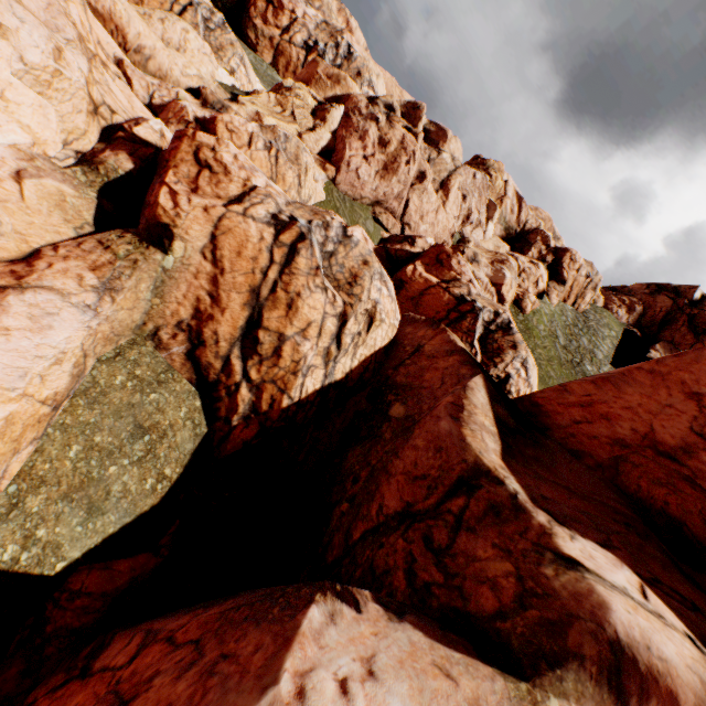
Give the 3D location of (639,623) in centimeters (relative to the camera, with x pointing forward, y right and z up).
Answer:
(657, 532, -504)

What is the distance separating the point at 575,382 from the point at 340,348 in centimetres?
1236

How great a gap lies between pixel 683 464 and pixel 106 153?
25.3 meters

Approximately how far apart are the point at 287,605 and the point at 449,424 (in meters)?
7.15

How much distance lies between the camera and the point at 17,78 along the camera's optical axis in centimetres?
1062

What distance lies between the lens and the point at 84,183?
1227 cm

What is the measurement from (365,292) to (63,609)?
12928 millimetres

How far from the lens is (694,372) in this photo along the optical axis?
15461mm

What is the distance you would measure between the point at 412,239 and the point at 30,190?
808 inches

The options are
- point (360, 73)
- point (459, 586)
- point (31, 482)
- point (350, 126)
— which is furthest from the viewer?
point (360, 73)

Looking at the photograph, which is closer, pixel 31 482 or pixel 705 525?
pixel 31 482

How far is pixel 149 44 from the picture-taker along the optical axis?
17.9 meters

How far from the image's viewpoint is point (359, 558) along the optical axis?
32.3 feet

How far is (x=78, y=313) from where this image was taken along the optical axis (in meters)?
9.79

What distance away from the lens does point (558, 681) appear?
589 cm

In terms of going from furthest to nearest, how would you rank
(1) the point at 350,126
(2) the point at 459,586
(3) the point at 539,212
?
(3) the point at 539,212 → (1) the point at 350,126 → (2) the point at 459,586

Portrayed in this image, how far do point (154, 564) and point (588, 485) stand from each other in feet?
45.1

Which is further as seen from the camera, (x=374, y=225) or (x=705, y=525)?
(x=374, y=225)

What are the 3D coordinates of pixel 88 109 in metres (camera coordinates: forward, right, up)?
(12.86, -9.62, 8.86)

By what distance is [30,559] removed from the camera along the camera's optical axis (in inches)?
310

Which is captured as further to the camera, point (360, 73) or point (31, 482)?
point (360, 73)

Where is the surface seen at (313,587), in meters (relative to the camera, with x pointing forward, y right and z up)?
(6.45, -0.72, -4.28)

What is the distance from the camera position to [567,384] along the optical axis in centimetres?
1784
